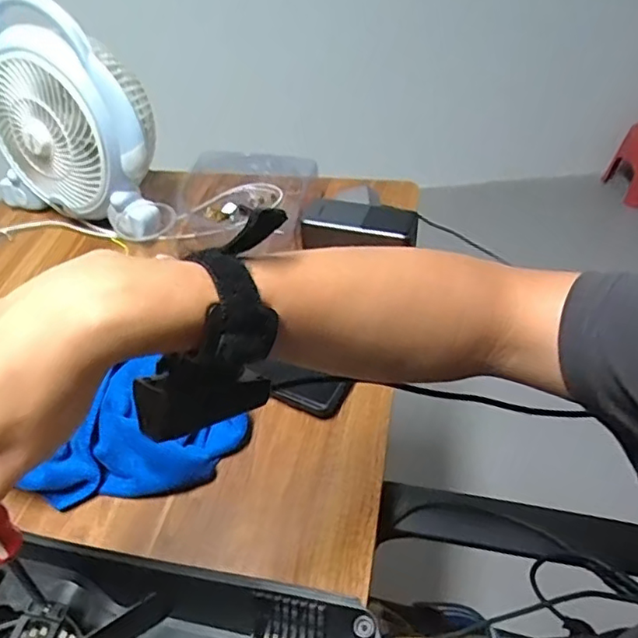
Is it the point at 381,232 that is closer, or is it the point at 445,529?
the point at 445,529

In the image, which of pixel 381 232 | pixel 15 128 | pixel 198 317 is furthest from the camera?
pixel 15 128

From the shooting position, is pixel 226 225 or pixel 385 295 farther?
pixel 226 225

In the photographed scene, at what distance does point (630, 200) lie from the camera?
1.794 metres

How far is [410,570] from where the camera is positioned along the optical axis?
0.669 metres

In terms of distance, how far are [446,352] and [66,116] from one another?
1.882 ft

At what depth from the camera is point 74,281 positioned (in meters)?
0.237

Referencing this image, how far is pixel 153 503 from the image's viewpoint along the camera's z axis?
47.7cm

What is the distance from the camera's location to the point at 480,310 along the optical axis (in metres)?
0.323

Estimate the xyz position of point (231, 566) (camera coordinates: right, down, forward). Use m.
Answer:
(-0.068, 0.194, 0.441)

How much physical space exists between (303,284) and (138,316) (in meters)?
0.085

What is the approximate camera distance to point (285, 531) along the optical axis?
0.459 m

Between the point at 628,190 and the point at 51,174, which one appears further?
the point at 628,190

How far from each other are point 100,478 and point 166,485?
5.7 cm

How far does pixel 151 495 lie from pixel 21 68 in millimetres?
520

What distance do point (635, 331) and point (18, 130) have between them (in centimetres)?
72.2

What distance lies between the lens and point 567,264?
1.992m

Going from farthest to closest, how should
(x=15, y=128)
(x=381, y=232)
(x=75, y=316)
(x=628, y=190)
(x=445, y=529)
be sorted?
(x=628, y=190) → (x=15, y=128) → (x=381, y=232) → (x=445, y=529) → (x=75, y=316)

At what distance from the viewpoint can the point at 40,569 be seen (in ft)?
1.329

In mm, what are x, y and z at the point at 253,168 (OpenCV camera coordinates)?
(-92, -209, 817)

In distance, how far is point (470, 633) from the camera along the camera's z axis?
55.4cm

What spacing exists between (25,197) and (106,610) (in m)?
0.616

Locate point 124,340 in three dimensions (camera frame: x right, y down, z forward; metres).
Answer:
(-0.081, 0.009, 0.239)
